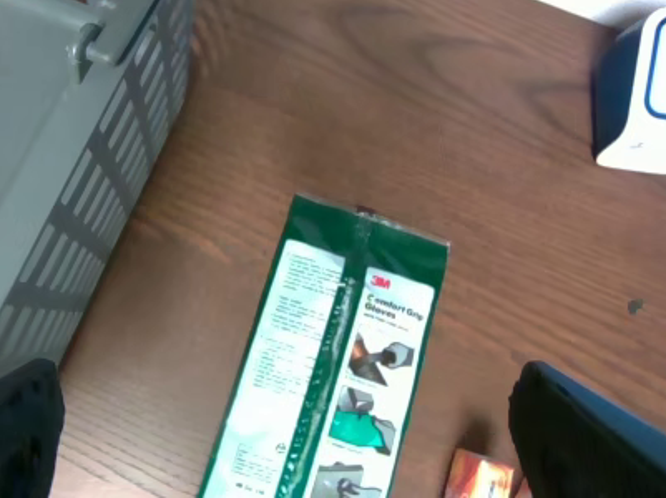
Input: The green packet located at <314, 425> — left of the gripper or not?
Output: No.
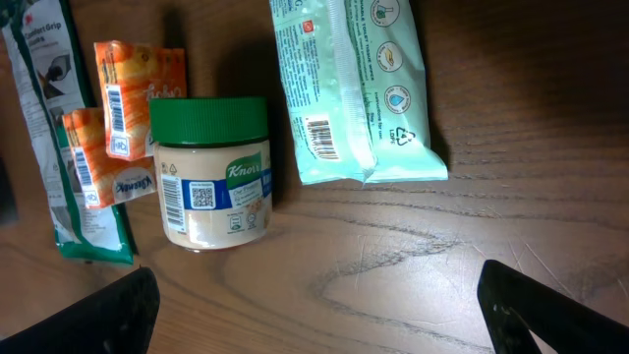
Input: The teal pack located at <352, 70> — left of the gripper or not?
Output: No.
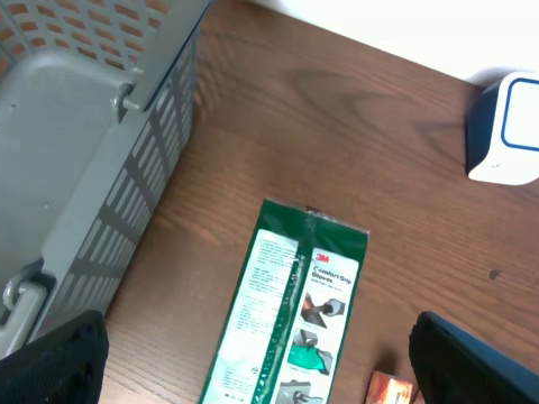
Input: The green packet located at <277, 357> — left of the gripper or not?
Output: No.
